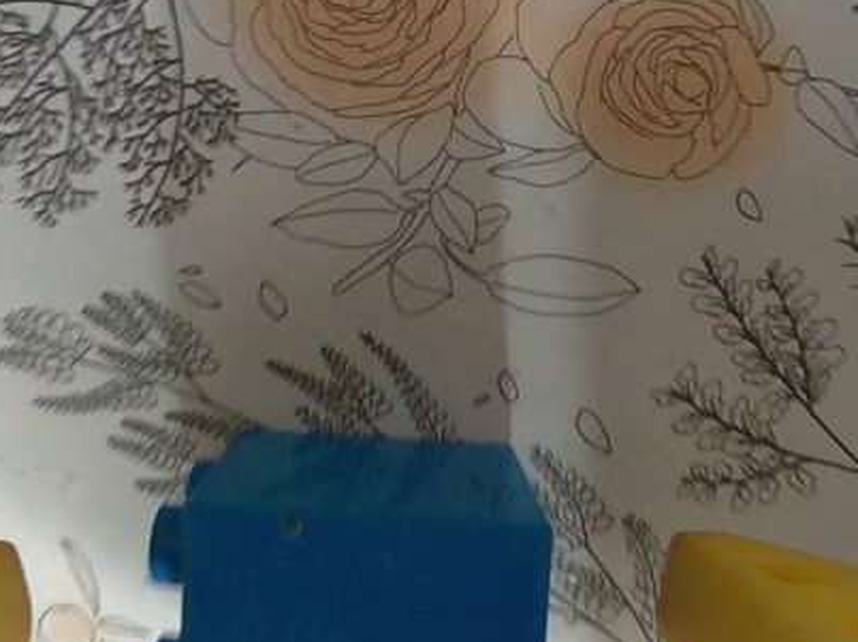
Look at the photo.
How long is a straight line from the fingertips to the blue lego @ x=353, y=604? about 0.8 cm
